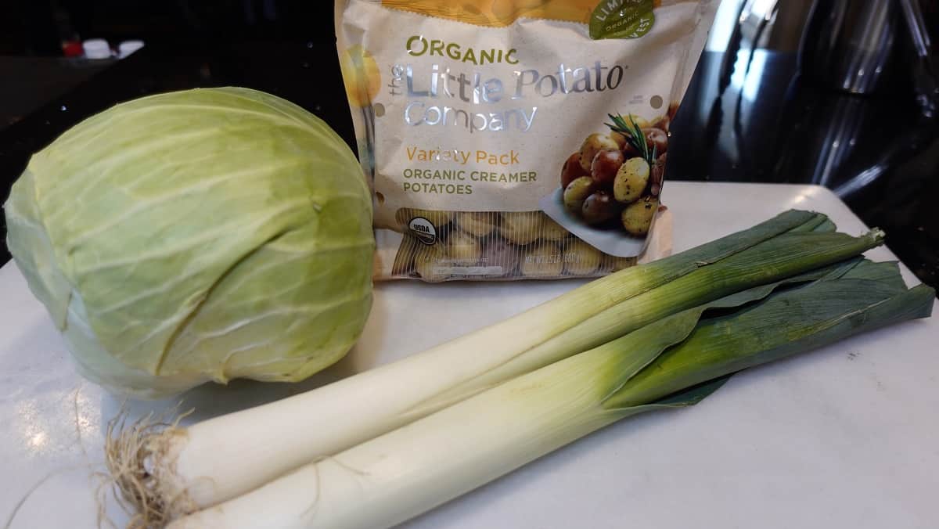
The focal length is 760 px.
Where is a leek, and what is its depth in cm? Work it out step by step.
Location: (457, 368)
Endpoints: (119, 487), (879, 233)
Apparent span = √((879 − 119)² + (487 − 233)²) = 801 px
True span ≈ 44.3 cm
Depth = focal length × true span ÷ apparent span = 760 × 44.3 ÷ 801 = 42.0 cm
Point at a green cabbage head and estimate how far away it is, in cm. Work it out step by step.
Location: (198, 240)
Endpoints: (9, 232), (372, 249)
Apparent span = √((372 − 9)² + (249 − 232)²) = 363 px
True span ≈ 18.0 cm
Depth = focal length × true span ÷ apparent span = 760 × 18.0 ÷ 363 = 37.7 cm
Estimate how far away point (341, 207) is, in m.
0.404
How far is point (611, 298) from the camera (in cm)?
46.0
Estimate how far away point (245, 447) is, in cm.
37.6
